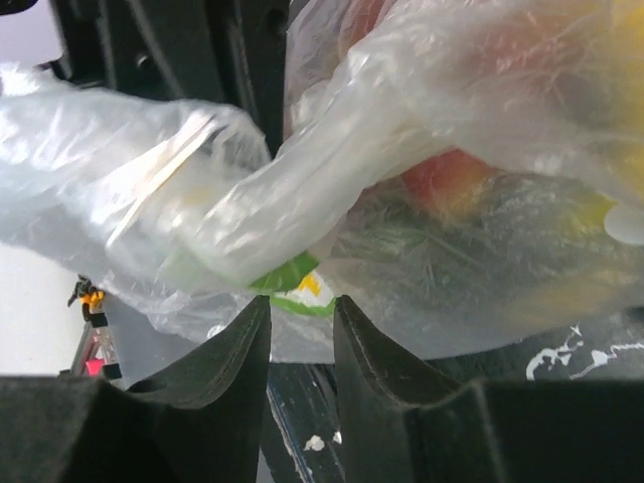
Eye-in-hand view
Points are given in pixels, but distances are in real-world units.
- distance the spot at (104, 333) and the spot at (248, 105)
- 82.6 cm
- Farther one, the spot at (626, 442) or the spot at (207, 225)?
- the spot at (207, 225)
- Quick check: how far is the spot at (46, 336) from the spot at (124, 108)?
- 251.1 cm
